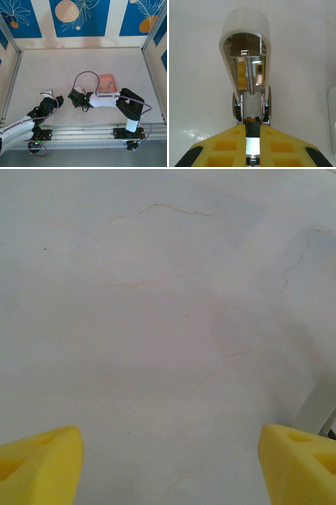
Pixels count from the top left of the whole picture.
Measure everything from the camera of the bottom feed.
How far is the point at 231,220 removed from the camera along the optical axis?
0.312 m

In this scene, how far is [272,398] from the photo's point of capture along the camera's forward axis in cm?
21.0

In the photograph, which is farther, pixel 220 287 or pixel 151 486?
pixel 220 287

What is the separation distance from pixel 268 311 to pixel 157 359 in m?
0.131

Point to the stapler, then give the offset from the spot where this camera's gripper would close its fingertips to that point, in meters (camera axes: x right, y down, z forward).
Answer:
(334,396), offset (0.095, 0.000, 0.065)

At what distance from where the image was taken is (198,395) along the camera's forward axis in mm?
185

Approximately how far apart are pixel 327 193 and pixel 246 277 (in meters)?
0.356

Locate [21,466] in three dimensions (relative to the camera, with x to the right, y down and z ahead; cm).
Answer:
(-3.6, 3.2, 6.6)

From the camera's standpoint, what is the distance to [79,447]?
9.3 cm

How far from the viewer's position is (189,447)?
16.6cm

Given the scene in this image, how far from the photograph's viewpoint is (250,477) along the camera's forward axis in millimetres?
171

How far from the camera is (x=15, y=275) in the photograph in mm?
174

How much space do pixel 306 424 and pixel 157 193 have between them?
250mm

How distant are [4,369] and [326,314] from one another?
0.302 metres

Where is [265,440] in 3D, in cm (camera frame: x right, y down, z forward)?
(3.2, 3.3, 8.9)

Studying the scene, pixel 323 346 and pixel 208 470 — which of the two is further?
pixel 323 346

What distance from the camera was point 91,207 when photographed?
0.762 ft

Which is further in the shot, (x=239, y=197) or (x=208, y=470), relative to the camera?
(x=239, y=197)
